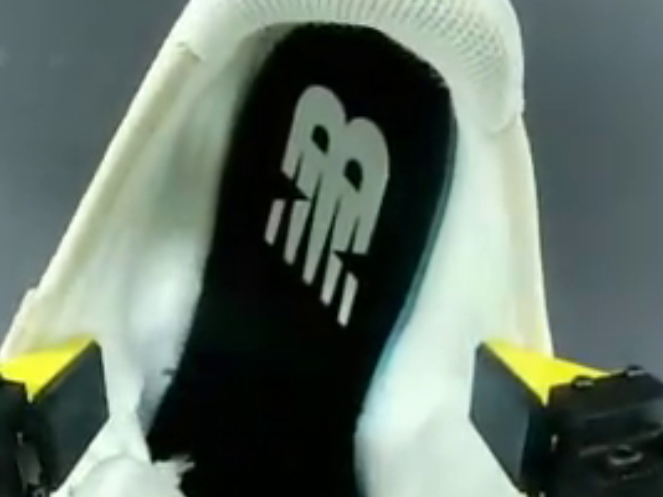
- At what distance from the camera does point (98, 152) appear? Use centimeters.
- approx. 16.7 centimeters
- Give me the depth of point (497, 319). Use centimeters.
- approx. 10.9 centimeters
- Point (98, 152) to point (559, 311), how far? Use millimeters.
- approx. 181 millimeters
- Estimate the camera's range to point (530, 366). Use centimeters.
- approx. 9.5 centimeters
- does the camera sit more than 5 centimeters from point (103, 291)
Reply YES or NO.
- YES
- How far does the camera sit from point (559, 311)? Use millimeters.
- approx. 192 millimeters
